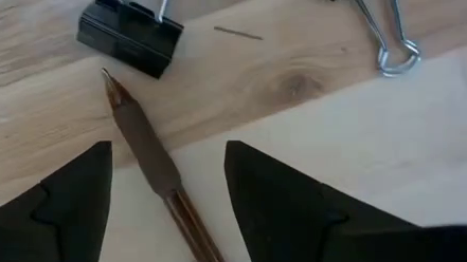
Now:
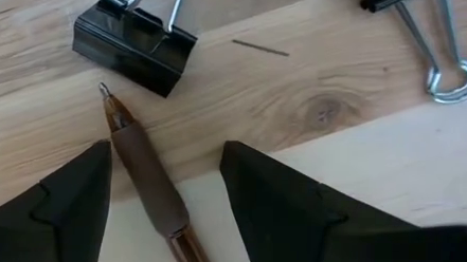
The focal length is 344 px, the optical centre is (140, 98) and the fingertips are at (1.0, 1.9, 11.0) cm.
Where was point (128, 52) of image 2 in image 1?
[125, 41]
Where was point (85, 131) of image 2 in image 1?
[90, 109]
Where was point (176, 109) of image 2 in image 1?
[168, 88]
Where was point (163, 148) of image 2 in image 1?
[158, 122]
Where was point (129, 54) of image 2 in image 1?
[126, 42]
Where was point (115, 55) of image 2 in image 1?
[114, 44]
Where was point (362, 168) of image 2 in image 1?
[326, 133]
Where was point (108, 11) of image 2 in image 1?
[106, 5]
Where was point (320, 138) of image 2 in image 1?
[291, 109]
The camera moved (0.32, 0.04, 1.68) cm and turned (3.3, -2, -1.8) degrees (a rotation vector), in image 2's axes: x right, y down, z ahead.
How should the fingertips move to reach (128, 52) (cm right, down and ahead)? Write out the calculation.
In image 1: (125, 41)
Lens distortion: small
Without the rotation = (125, 41) rotated by (-3.3, 2, 1.8) degrees = (139, 61)
Disparity in x = 139 − 128 = 11 px
Pixels from centre = 139 − 140 = -1 px
Depth = (focal length × move right − pixels from centre × move ahead) / disparity = (344 × 0.32 − (-1) × 1.68) / 11 = (110.08 − (-1.68)) / 11 = 111.76 / 11 = 10.2 cm
Right of the camera = (x − centre x) × depth / focal length = (128 − 140) × 10.2 / 344 = -0.4 cm
Down from the camera = (y − centre y) × depth / focal length = (52 − 98) × 10.2 / 344 = -1.4 cm
From the fingertips = (right, down, depth) − fingertips = (-0.4, -1.4, 10.2) − (1.0, 1.9, 11.0) = (-1.4, -3.3, -0.8) cm
Between the fingers? no
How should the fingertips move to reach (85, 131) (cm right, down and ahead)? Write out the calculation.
In image 1: (90, 109)
Lens distortion: small
Without the rotation = (90, 109) rotated by (-3.3, 2, 1.8) degrees = (101, 127)
Disparity in x = 101 − 85 = 16 px
Pixels from centre = 101 − 140 = -39 px
Depth = (focal length × move right − pixels from centre × move ahead) / disparity = (344 × 0.32 − (-39) × 1.68) / 16 = (110.08 − (-65.52)) / 16 = 175.6 / 16 = 11.0 cm
Right of the camera = (x − centre x) × depth / focal length = (85 − 140) × 11.0 / 344 = -1.8 cm
Down from the camera = (y − centre y) × depth / focal length = (131 − 98) × 11.0 / 344 = 1.1 cm
From the fingertips = (right, down, depth) − fingertips = (-1.8, 1.1, 11.0) − (1.0, 1.9, 11.0) = (-2.8, -0.8, 0.0) cm
Between the fingers? maybe
